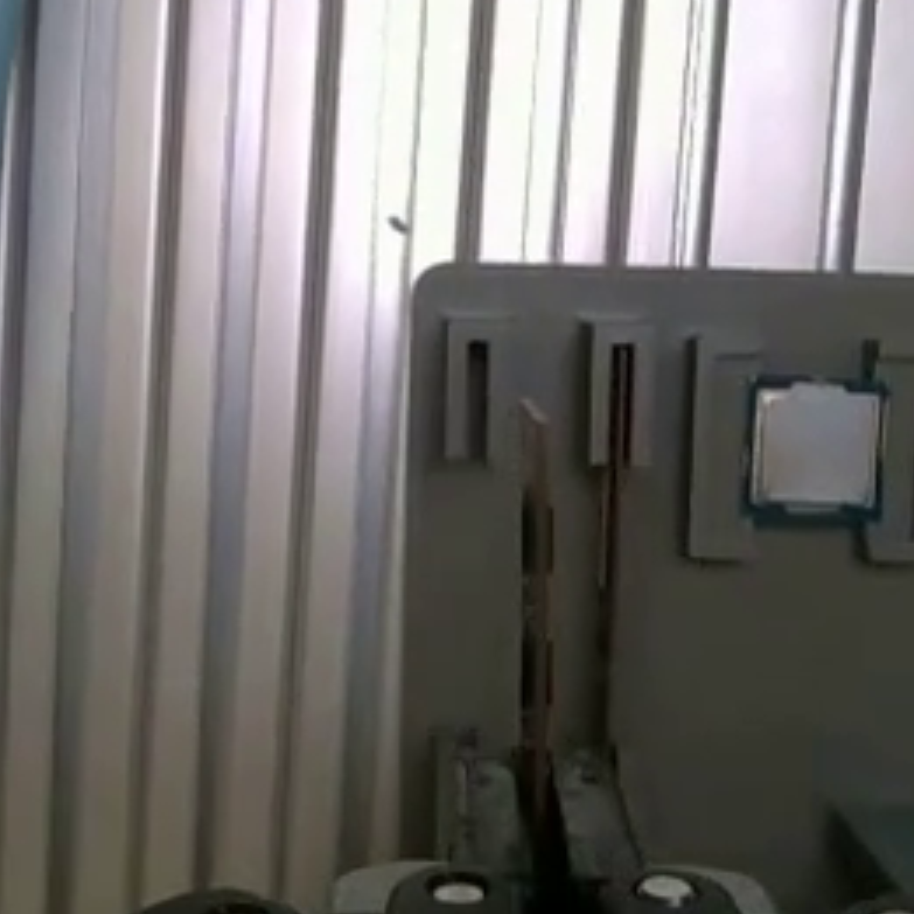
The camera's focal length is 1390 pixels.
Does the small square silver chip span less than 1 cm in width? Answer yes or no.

no

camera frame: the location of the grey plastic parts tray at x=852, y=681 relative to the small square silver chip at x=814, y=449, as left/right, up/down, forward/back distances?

1.5 cm to the right, 6.3 cm down, 1.6 cm forward

